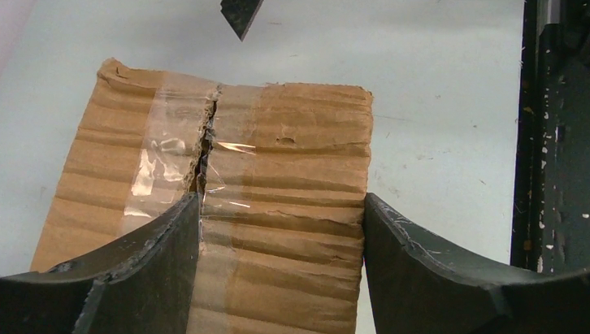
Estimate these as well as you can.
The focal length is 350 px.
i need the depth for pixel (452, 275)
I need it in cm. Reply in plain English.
Measured from the camera, pixel (452, 275) is 6.7 centimeters away.
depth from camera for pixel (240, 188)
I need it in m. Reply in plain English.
Relative to the camera, pixel (240, 188) sits at a depth of 0.141 meters.
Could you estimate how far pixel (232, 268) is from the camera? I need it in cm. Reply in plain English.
The camera is separated from pixel (232, 268) by 13.6 centimeters.
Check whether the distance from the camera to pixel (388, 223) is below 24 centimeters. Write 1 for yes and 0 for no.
1
